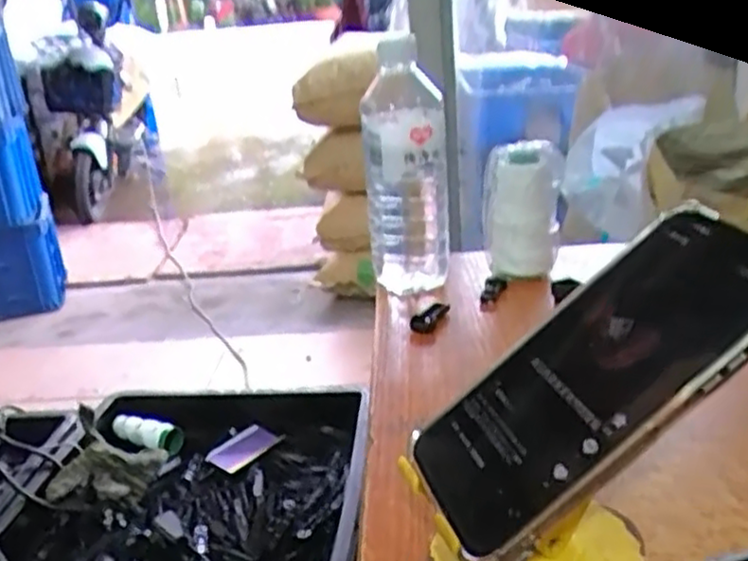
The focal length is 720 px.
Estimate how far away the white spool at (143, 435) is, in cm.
103.7
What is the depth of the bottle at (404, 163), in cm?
61.1
